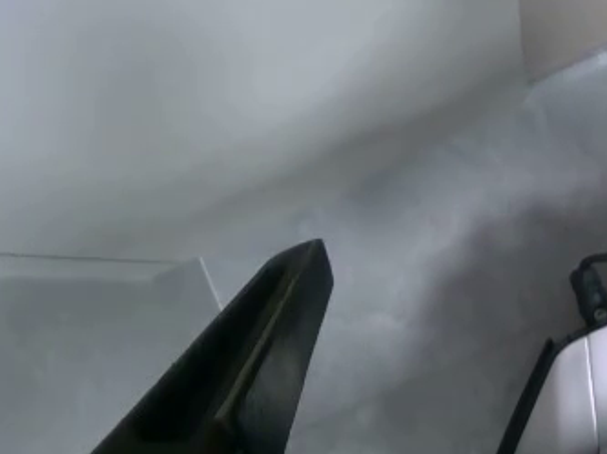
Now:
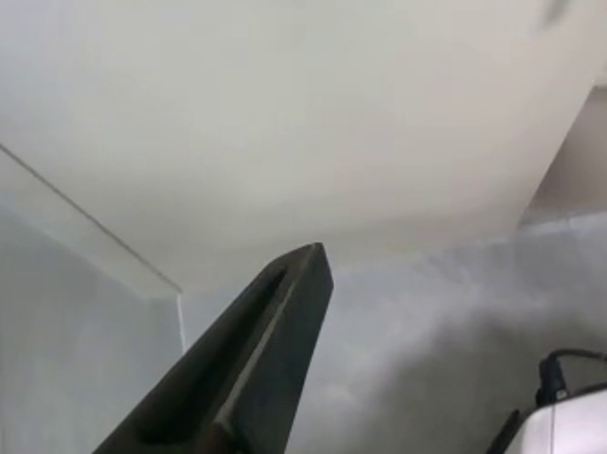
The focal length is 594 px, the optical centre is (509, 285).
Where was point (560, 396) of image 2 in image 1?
[599, 317]
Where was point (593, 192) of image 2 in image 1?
out of view
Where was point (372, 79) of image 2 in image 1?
[138, 11]
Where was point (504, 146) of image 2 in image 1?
[431, 17]
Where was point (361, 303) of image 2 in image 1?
[382, 218]
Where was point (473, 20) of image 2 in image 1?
out of view
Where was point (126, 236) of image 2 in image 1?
[56, 247]
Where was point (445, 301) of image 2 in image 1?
[475, 194]
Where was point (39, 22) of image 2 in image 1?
out of view
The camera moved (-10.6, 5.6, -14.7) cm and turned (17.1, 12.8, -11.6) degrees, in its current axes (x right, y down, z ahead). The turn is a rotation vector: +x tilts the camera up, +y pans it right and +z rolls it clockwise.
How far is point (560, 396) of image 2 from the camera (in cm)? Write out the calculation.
In image 1: (599, 317)
Lens distortion: small
Corrected for the turn = (599, 317) rotated by (-17.1, -12.8, 11.6) degrees = (439, 507)
Parallax in x = 439 − 560 = -121 px
Pixels from centre = 439 − 509 = -70 px
Depth = (focal length × move right − pixels from centre × move ahead) / parallax = (594 × (-10.6) − (-70) × (-14.7)) / (-121) = (-6296.4 − 1029) / (-121) = -7325.4 / (-121) = 60.5 cm
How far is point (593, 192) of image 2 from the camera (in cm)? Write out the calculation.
In image 1: out of view, so can't triangulate
Depth by eye ≈ 80.7 cm
